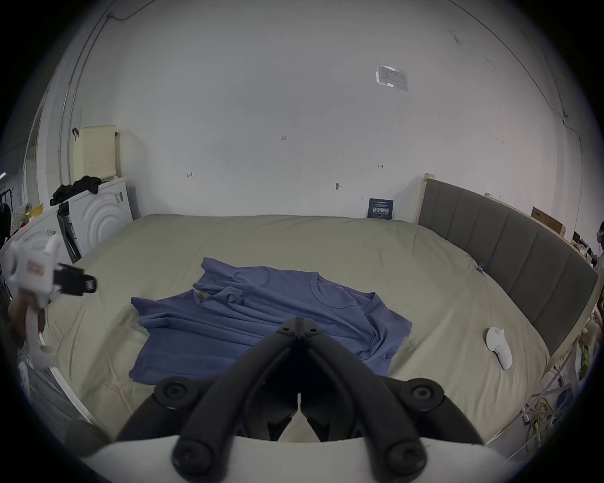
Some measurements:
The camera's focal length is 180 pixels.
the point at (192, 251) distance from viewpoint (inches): 24.0
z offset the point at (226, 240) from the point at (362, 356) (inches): 17.5
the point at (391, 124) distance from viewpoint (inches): 33.6
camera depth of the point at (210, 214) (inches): 43.9
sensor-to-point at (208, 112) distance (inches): 32.5
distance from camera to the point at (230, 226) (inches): 33.7
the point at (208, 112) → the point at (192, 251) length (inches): 35.1
